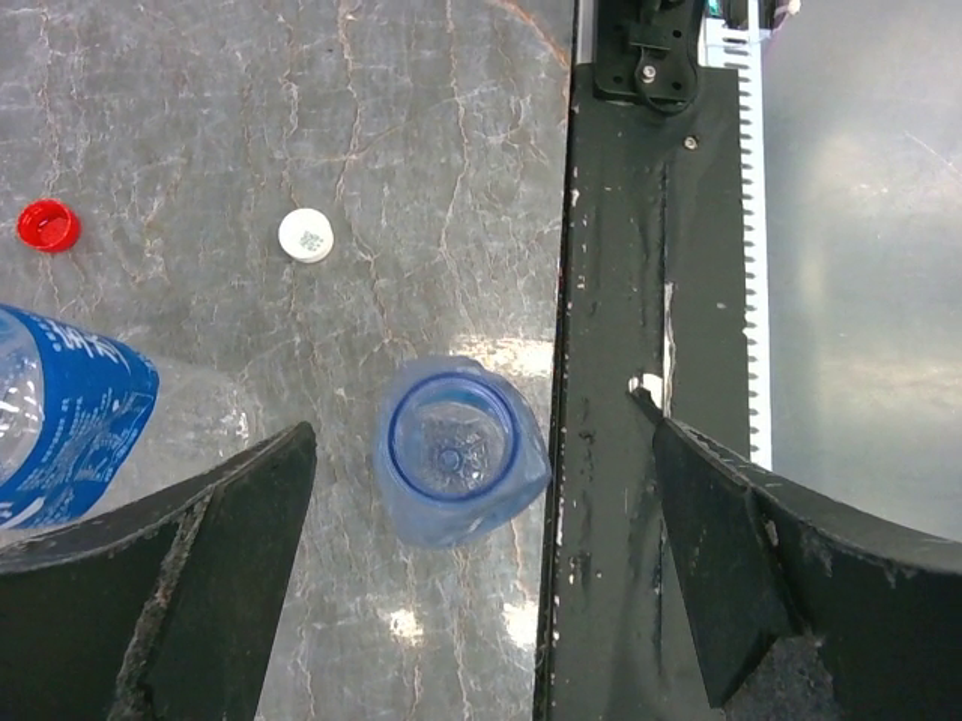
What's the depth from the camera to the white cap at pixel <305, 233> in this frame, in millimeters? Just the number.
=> 351
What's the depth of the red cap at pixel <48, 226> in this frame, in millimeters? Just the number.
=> 348
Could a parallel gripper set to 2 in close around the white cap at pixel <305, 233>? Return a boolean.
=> True
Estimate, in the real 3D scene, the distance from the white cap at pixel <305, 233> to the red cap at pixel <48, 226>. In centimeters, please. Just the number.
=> 15.4
